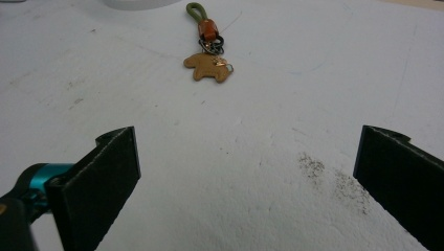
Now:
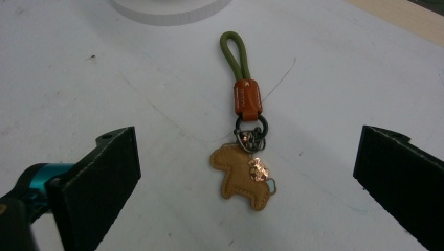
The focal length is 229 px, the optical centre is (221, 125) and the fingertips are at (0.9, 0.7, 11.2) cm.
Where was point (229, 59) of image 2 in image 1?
[193, 15]
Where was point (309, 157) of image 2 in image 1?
[257, 54]
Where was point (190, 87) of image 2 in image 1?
[166, 34]
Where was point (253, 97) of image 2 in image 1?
[211, 26]
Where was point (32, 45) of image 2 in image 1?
[47, 31]
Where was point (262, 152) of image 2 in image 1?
[222, 55]
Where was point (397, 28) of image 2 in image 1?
out of view
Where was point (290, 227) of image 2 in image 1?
[246, 88]
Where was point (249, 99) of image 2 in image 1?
[208, 28]
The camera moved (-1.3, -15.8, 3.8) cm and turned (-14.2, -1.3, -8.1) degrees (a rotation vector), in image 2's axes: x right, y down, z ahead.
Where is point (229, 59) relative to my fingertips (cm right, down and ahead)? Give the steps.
Match in image 1: (193, 15)
Lens distortion: small
Corrected for the turn = (193, 15) rotated by (14.2, 1.3, 8.1) degrees = (217, -69)
Shift in y = -69 − 59 = -128 px
Pixels from centre = -69 − 125 = -194 px
Depth = (focal length × move down − pixels from centre × move ahead) / shift = (229 × (-15.8) − (-194) × 3.8) / (-128) = (-3618.2 − (-737.2)) / (-128) = -2881 / (-128) = 22.5 cm
Right of the camera = (x − centre x) × depth / focal length = (229 − 221) × 22.5 / 229 = 0.8 cm
Down from the camera = (y − centre y) × depth / focal length = (59 − 125) × 22.5 / 229 = -6.5 cm
From the fingertips = (right, down, depth) − fingertips = (0.8, -6.5, 22.5) − (0.9, 0.7, 11.2) = (-0.1, -7.2, 11.3) cm
Is that point where the fingertips would close? no
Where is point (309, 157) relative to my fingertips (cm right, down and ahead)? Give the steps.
Match in image 1: (257, 54)
Lens distortion: small
Corrected for the turn = (257, 54) rotated by (14.2, 1.3, 8.1) degrees = (282, -8)
Shift in y = -8 − 157 = -165 px
Pixels from centre = -8 − 125 = -133 px
Depth = (focal length × move down − pixels from centre × move ahead) / shift = (229 × (-15.8) − (-133) × 3.8) / (-165) = (-3618.2 − (-505.4)) / (-165) = -3112.8 / (-165) = 18.9 cm
Right of the camera = (x − centre x) × depth / focal length = (309 − 221) × 18.9 / 229 = 7.3 cm
Down from the camera = (y − centre y) × depth / focal length = (157 − 125) × 18.9 / 229 = 2.6 cm
From the fingertips = (right, down, depth) − fingertips = (7.3, 2.6, 18.9) − (0.9, 0.7, 11.2) = (6.4, 1.9, 7.7) cm
Is that point where the fingertips would close? no
